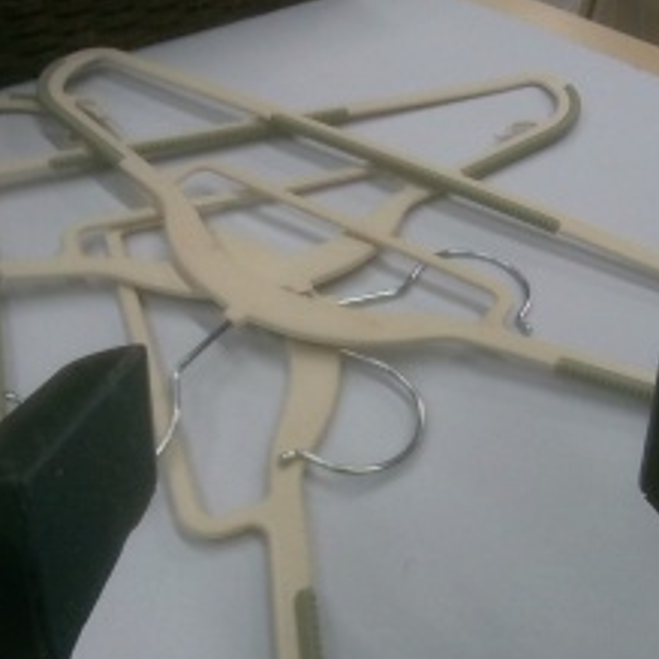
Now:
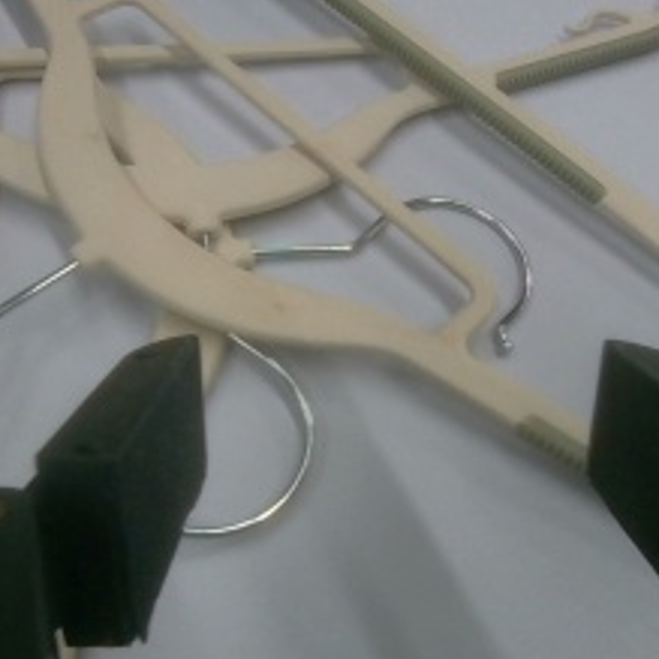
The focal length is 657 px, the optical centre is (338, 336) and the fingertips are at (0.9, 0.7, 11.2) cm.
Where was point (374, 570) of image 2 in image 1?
[487, 479]
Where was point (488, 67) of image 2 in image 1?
[455, 166]
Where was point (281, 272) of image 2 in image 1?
[361, 310]
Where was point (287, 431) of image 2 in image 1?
[398, 402]
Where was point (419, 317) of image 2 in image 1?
[465, 318]
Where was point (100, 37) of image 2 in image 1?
[187, 193]
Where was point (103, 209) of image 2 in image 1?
[237, 287]
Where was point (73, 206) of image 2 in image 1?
[216, 289]
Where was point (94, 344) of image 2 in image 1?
[247, 380]
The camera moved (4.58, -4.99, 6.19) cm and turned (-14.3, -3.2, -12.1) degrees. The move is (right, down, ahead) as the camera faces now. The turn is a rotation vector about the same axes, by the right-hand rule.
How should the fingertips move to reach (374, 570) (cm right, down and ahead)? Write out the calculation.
Same point in image 1: (487, 479)
Lens distortion: small
Without the rotation = (487, 479) rotated by (14.3, 3.2, 12.1) degrees = (505, 346)
Shift in y = 346 - 570 = -224 px
Pixels from centre = 346 - 336 = 10 px
Depth = (focal length * move down - pixels from centre * move ahead) / shift = (657 * (-4.99) - 10 * 6.19) / (-224) = (-3278.43 - 61.9) / (-224) = -3340.33 / (-224) = 14.9 cm
Right of the camera = (x - centre x) * depth / focal length = (374 - 338) * 14.9 / 657 = 0.8 cm
Down from the camera = (y - centre y) * depth / focal length = (570 - 336) * 14.9 / 657 = 5.3 cm
Offset = (right, down, depth) - fingertips = (0.8, 5.3, 14.9) - (0.9, 0.7, 11.2) = (-0.1, 4.6, 3.7) cm
Would the fingertips close on that exact spot? no
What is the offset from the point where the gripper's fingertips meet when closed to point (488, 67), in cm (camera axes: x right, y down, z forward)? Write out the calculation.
Same point in image 1: (455, 166)
Lens distortion: small
Without the rotation = (455, 166) rotated by (14.3, 3.2, 12.1) degrees = (562, 9)
Shift in x = 562 - 488 = 74 px
Pixels from centre = 562 - 338 = 224 px
Depth = (focal length * move right - pixels from centre * move ahead) / shift = (657 * 4.58 - 224 * 6.19) / 74 = (3009.06 - 1386.56) / 74 = 1622.5 / 74 = 21.9 cm
Right of the camera = (x - centre x) * depth / focal length = (488 - 338) * 21.9 / 657 = 5.0 cm
Down from the camera = (y - centre y) * depth / focal length = (67 - 336) * 21.9 / 657 = -9.0 cm
Offset = (right, down, depth) - fingertips = (5.0, -9.0, 21.9) - (0.9, 0.7, 11.2) = (4.1, -9.7, 10.7) cm
Would the fingertips close on that exact spot? no
